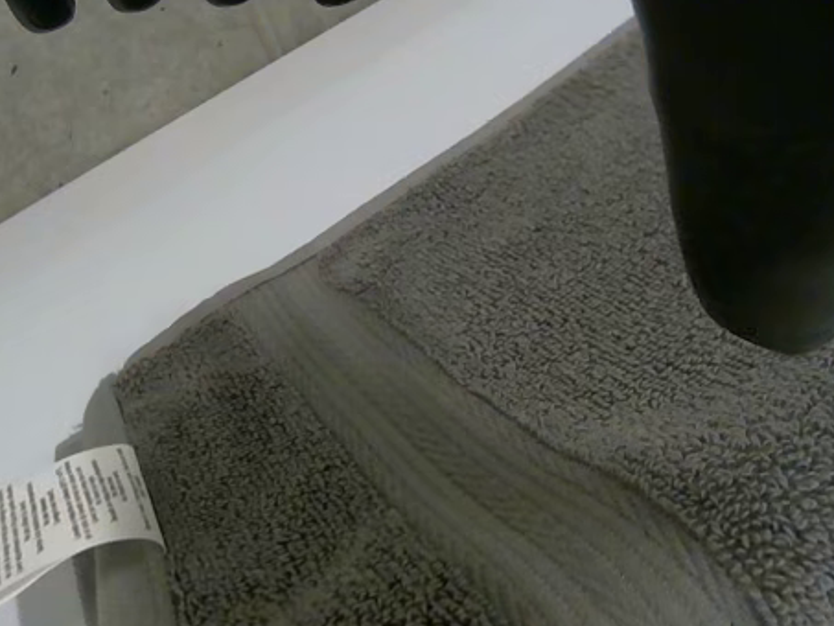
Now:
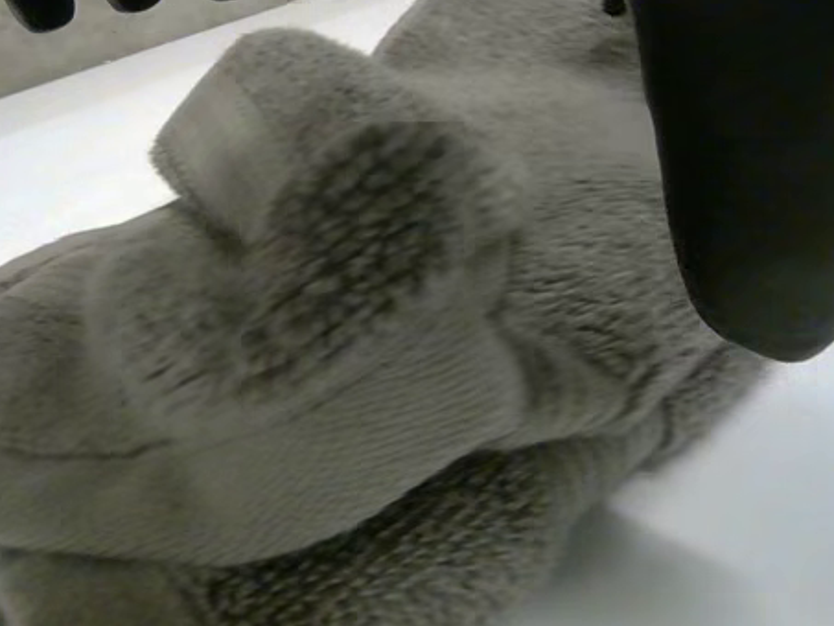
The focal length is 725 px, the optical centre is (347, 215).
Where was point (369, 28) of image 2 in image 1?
out of view
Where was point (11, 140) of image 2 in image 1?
[410, 44]
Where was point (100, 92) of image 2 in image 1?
out of view
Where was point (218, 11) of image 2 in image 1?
out of view
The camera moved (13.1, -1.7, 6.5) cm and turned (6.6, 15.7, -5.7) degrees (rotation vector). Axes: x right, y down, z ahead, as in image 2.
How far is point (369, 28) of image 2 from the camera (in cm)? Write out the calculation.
In image 1: out of view, so can't triangulate
Depth ≈ 63.4 cm
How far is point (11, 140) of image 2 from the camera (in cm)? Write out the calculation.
In image 1: (410, 44)
Lens distortion: small
Without the rotation = (410, 44) rotated by (-6.6, -15.7, 5.7) degrees = (223, 126)
Parallax in x = 223 - 11 = 212 px
Pixels from centre = 223 - 347 = -124 px
Depth = (focal length × move right - pixels from centre × move ahead) / parallax = (725 × 13.1 - (-124) × 6.5) / 212 = (9497.5 - (-806)) / 212 = 10303.5 / 212 = 48.6 cm
